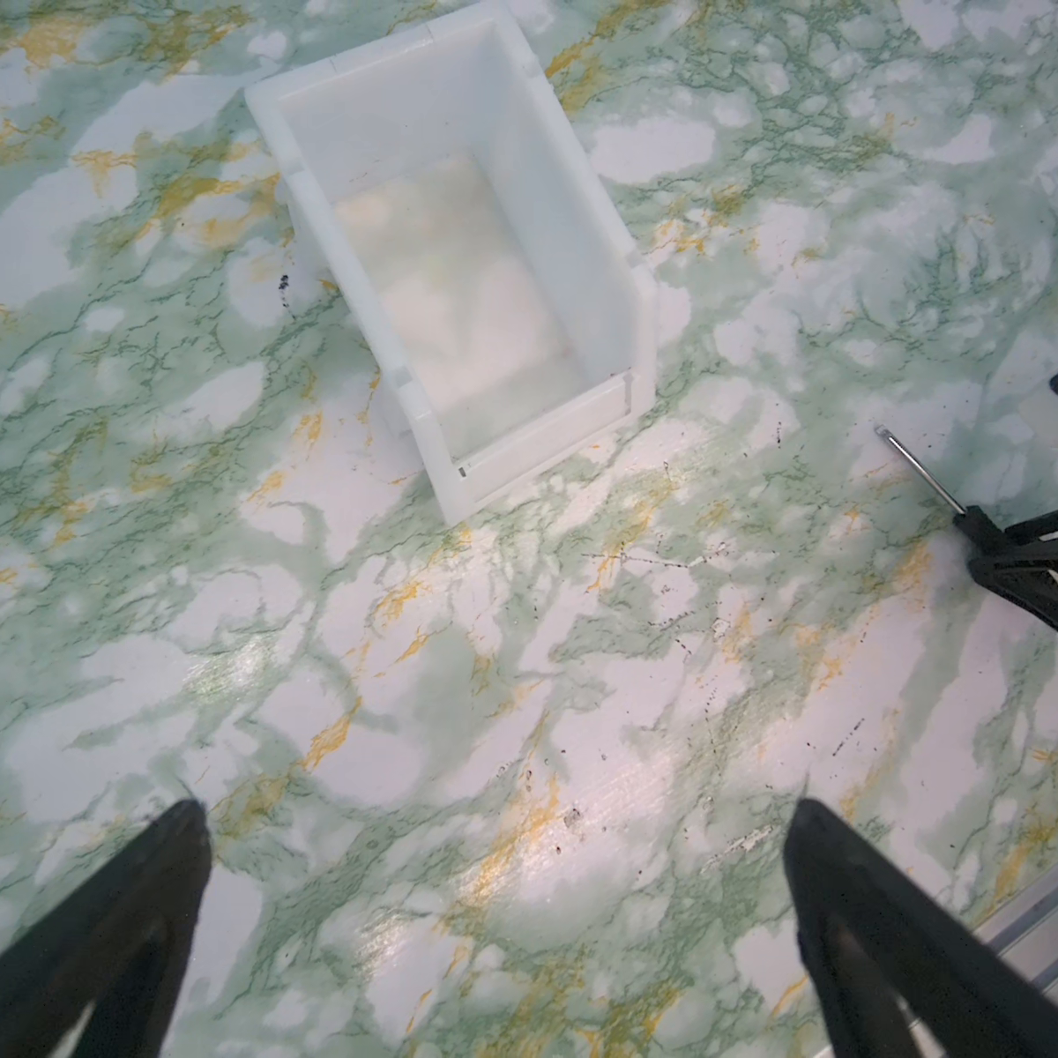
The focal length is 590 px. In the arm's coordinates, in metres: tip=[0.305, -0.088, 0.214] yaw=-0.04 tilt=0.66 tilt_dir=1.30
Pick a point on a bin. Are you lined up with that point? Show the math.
Bin: pixel (563, 239)
Spot straight below the gripper: (408, 677)
Gap right in the image ≈ 0.066 m
Gap up in the image ≈ 0.194 m
Image right, in the arm's axes = (cos(yaw), sin(yaw)) = (cos(-0.04), sin(-0.04)) = (0.999, -0.040)
Image up, in the arm's axes = (-sin(yaw), cos(yaw)) = (0.040, 0.999)
Move = gap right × image right + gap up × image up = 0.066 × (0.999, -0.040) + 0.194 × (0.040, 0.999) = (0.074, 0.191) m
Goal = tip + move = (0.305, -0.088) + (0.074, 0.191) = (0.379, 0.103) m
Distance to move = √(0.074² + 0.191²) = 0.205 m
Lined up (within 0.02 m)? 0.205 ≥ 0.02, so no
